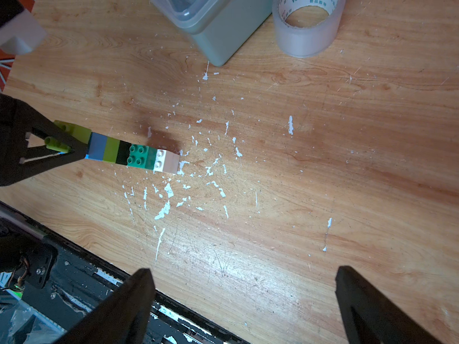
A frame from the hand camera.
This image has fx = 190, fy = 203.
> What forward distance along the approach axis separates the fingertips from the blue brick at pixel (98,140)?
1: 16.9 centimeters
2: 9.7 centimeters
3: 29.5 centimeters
1
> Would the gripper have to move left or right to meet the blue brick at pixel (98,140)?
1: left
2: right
1
